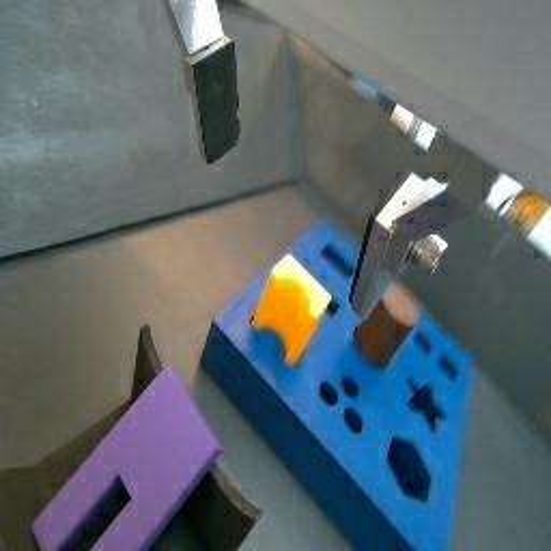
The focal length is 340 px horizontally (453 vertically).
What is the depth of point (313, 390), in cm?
29.0
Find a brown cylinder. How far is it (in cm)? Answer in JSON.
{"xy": [384, 332], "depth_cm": 31.7}
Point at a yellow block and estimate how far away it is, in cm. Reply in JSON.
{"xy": [293, 302], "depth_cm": 29.3}
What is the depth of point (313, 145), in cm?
60.4
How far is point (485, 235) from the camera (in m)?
0.474
